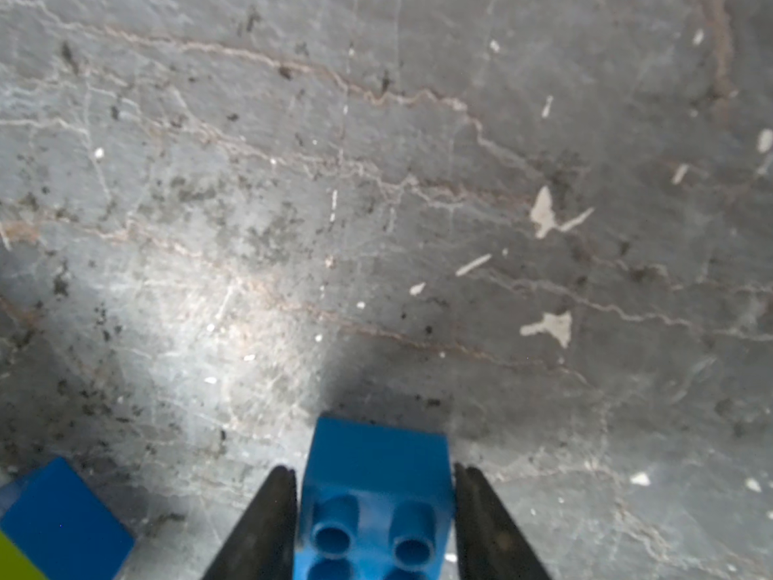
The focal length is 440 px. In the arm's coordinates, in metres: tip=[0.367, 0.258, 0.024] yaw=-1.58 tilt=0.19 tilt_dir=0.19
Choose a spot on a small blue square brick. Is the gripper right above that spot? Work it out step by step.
Small blue square brick: at (375, 494)
Going straight down, the gripper lands at: (385, 486)
Offset right in the image ≈ -0.001 m
Offset up in the image ≈ 0.004 m
Image right, in the arm's axes = (cos(yaw), sin(yaw)) = (cos(-1.58), sin(-1.58)) = (-0.009, -1.000)
Image up, in the arm's axes = (-sin(yaw), cos(yaw)) = (1.000, -0.009)
Move = offset right * image right + offset up * image up = -0.001 * (-0.009, -1.000) + 0.004 * (1.000, -0.009) = (0.004, 0.001) m
Target = tip + move = (0.367, 0.258) + (0.004, 0.001) = (0.371, 0.259) m
Length of the move = sqrt(0.004^2 + 0.001^2) = 0.004 m
Lined up (within 0.02 m)? 0.004 < 0.02, so yes
